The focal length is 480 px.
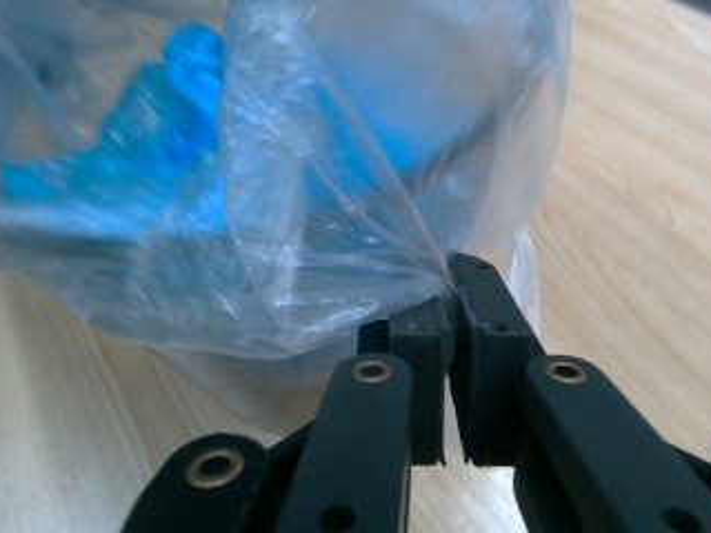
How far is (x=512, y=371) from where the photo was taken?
7.9 centimetres

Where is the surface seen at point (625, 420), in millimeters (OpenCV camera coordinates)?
(35, 20, 60)

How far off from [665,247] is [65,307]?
1.098 ft

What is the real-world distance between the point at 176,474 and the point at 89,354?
0.764ft

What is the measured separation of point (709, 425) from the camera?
20.1cm

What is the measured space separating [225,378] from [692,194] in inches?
11.25

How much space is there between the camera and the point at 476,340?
3.15 inches

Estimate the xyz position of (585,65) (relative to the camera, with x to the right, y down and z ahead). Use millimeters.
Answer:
(178, -156, 359)

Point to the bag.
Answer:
[429,267]

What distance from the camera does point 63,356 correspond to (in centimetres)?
25.9

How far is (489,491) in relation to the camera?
7.82 inches

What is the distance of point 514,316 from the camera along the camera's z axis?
0.277ft

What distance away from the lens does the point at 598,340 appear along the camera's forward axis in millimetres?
230

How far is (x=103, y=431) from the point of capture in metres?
0.233

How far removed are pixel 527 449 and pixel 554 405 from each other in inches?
0.65

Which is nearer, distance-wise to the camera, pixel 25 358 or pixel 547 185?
pixel 25 358

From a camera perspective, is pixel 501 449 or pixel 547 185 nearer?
pixel 501 449

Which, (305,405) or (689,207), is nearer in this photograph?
(305,405)
